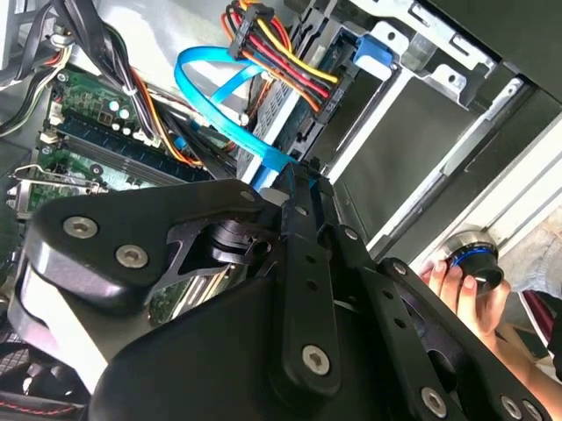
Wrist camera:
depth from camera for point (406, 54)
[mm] 154 mm
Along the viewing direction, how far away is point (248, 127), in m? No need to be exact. 0.25 m
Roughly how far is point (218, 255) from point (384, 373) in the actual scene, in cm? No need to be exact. 6 cm
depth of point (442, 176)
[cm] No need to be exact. 18 cm
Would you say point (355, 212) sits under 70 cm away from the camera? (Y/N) Y
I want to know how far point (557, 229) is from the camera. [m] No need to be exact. 0.65 m
